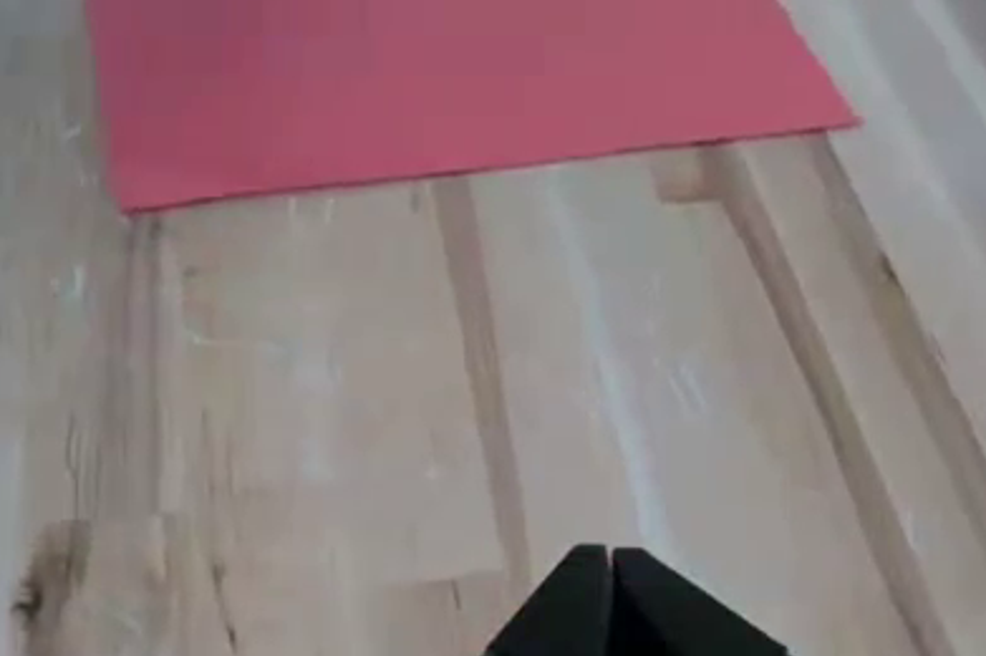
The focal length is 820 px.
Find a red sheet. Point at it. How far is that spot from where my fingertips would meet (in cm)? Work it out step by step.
Where the fingertips would meet: pixel (621, 588), depth ~ 10.9 cm
Red sheet: pixel (457, 87), depth ~ 33.3 cm
Forward = object depth - fingertip depth = 33.3 - 10.9 = 22.4 cm
Right of the fingertips ~ -4.5 cm
Down from the fingertips ~ -16.7 cm
Distance = sqrt(forward**2 + right**2 + down**2) = sqrt(22.4**2 + (-4.5)**2 + (-16.7)**2) = 28.3 cm
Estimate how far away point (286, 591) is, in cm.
22.6
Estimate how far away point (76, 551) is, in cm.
22.2
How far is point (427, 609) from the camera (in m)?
0.230
